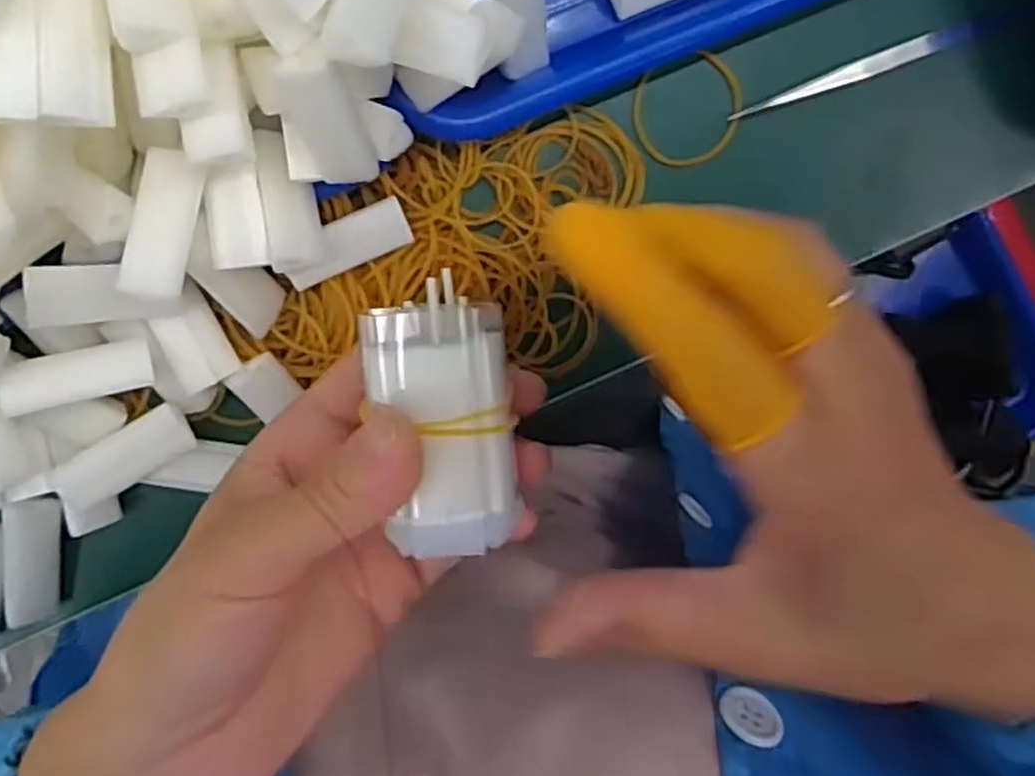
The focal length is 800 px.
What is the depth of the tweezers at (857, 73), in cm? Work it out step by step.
Opposite edges: (729, 120), (979, 27)
Actual span parallel to the image plane ≈ 10.6 cm
Span in pixels = √((979 − 729)² + (120 − 27)²) = 267 px
Distance = focal length × actual span ÷ span in pixels = 800 × 10.6 ÷ 267 = 31.8 cm
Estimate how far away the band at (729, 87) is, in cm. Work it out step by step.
Opposite edges: (700, 54), (699, 166)
Actual span parallel to the image plane ≈ 4.5 cm
Span in pixels = √((700 − 699)² + (166 − 54)²) = 112 px
Distance = focal length × actual span ÷ span in pixels = 800 × 4.5 ÷ 112 = 32.1 cm
